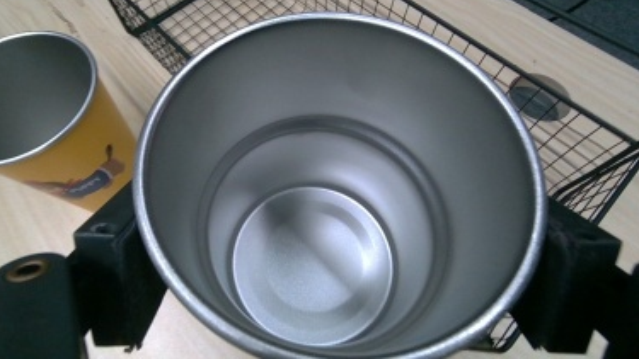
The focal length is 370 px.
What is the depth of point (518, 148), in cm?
6.3
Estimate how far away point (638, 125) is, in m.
0.295
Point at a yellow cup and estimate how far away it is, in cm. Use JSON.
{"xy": [24, 119], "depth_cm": 23.6}
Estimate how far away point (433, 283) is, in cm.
8.2
